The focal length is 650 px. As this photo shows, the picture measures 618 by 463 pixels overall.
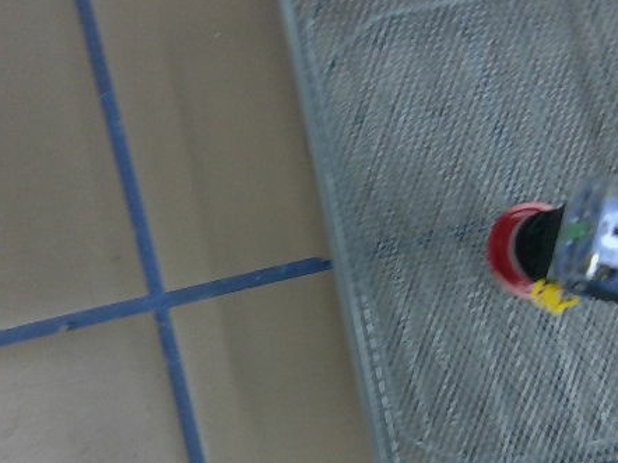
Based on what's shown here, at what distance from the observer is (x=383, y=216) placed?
406 millimetres

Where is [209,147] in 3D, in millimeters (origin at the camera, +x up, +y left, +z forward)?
(53, 63, 418)

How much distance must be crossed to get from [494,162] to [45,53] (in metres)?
0.291

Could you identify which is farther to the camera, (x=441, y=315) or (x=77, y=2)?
(x=77, y=2)

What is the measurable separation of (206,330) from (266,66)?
6.79 inches

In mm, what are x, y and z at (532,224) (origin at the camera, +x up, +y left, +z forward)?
(3, -108, 308)

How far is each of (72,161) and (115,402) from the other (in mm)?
154

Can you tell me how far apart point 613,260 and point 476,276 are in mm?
130

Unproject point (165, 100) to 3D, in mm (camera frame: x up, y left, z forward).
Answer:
(83, 91, 419)

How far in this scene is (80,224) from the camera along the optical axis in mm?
417

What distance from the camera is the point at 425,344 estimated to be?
399mm

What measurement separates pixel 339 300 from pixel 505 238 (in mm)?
119

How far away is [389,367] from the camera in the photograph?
0.403 meters

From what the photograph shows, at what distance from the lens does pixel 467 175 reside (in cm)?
39.8

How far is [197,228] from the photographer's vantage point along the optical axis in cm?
41.6

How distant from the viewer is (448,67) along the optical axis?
405 millimetres

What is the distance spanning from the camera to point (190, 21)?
421 mm

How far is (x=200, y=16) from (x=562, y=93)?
0.236 metres

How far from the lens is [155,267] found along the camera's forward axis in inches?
16.35
